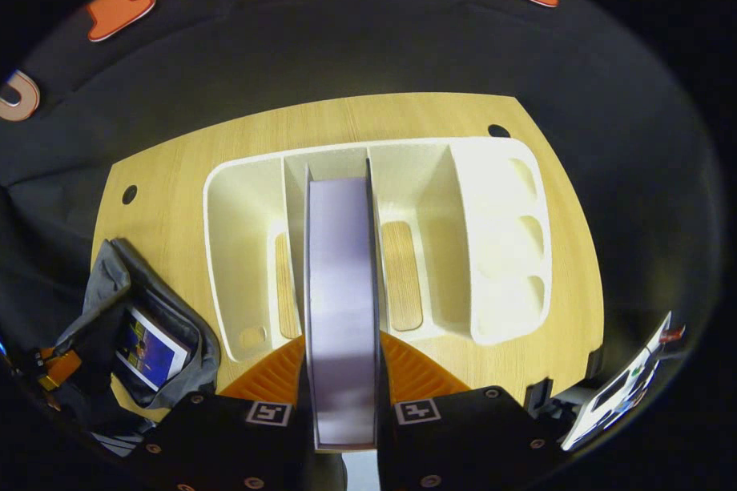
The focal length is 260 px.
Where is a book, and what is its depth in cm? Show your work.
Location: (341, 290)
Edges: (304, 309), (376, 307)
Span in pixels = sqrt((376 - 304)^2 + (309 - 307)^2) = 72 px
True span ≈ 3.3 cm
Distance = focal length * true span / span in pixels = 260 * 3.3 / 72 = 11.9 cm
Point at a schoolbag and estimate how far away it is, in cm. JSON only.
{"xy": [142, 338], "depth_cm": 32.7}
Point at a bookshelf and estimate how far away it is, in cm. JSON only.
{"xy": [239, 258], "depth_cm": 29.5}
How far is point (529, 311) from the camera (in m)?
0.191
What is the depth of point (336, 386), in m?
0.098
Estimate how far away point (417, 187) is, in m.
0.303
